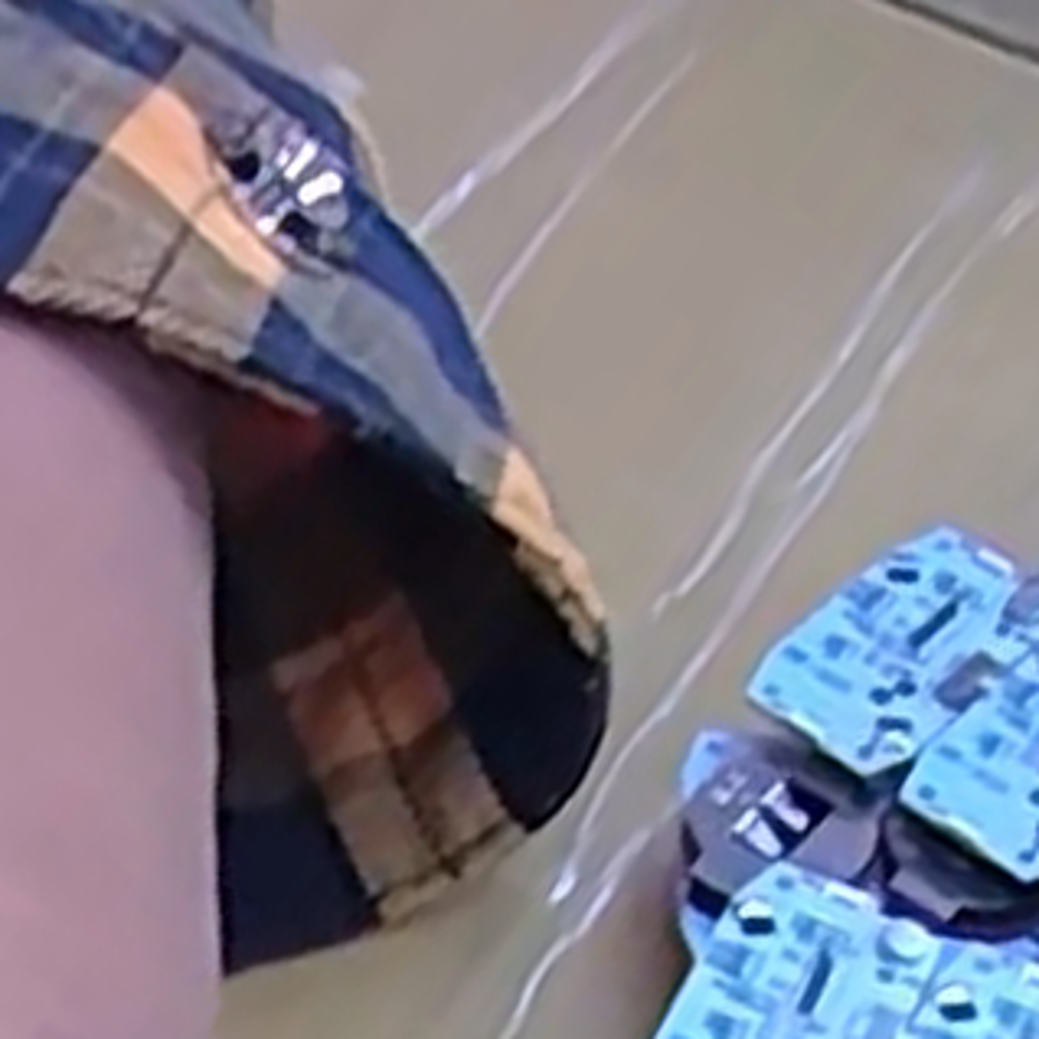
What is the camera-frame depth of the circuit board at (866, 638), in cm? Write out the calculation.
Opposite edges: (805, 740), (995, 550)
Real size across the line of sight ~ 2.5 cm
Apparent size = sqrt((995 - 805)**2 + (740 - 550)**2) = 269 px
Focal length ~ 2560 px
Distance from the camera = focal length * real size / apparent size = 2560 * 2.5 / 269 = 23.8 cm
